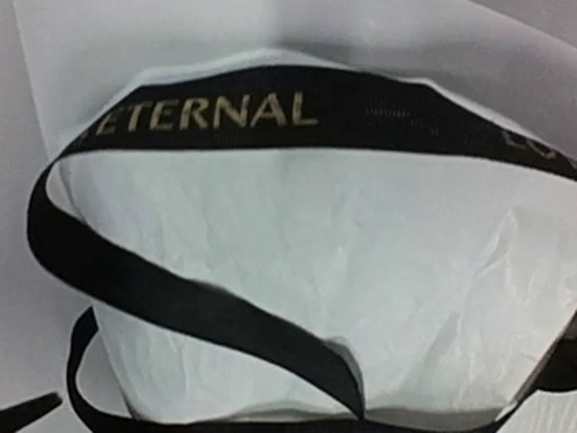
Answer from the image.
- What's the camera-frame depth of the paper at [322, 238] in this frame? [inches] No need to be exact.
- It's about 7 inches away.
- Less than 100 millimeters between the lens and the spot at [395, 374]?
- no
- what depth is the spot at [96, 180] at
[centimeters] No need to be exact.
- Close to 19 centimeters.
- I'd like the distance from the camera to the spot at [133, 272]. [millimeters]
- The camera is 204 millimeters from the spot at [133, 272].
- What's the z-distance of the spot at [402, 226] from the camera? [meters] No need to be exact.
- 0.18 meters, roughly.
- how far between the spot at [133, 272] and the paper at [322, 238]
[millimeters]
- 72 millimeters or so.
